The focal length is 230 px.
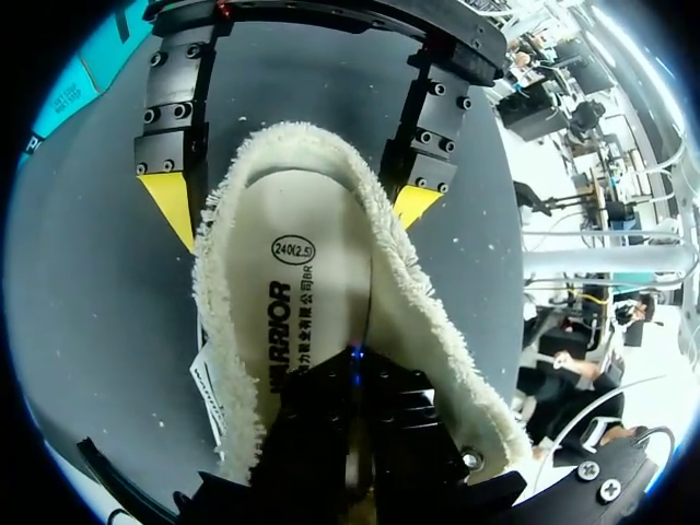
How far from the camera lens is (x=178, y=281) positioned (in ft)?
0.30

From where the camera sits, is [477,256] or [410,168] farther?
[477,256]

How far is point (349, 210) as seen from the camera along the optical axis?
94 millimetres

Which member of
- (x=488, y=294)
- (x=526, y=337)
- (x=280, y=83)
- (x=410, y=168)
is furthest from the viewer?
(x=526, y=337)

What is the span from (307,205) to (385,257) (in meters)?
0.04

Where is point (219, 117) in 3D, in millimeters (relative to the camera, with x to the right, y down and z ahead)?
(-81, -89, 97)

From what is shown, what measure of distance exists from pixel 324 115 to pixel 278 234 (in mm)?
91

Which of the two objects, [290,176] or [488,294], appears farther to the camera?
[488,294]

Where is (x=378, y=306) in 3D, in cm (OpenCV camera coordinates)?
(1.0, 1.6, 9.8)

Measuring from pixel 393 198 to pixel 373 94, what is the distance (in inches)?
4.43

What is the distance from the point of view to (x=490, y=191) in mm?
178

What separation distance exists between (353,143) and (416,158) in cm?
7.0

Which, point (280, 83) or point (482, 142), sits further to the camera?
point (482, 142)

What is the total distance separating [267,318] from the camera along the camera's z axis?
84mm

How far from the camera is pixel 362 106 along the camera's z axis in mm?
131

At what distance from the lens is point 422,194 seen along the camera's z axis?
0.08 metres

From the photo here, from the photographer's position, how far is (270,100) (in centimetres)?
10.8

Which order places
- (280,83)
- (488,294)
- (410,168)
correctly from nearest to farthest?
(410,168) < (280,83) < (488,294)

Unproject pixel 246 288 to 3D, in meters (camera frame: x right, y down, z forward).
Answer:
(-0.041, 0.007, 0.079)

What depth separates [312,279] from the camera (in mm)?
92

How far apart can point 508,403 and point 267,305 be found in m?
0.28

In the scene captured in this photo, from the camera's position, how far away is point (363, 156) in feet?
0.43

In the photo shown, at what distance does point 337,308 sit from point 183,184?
77 millimetres
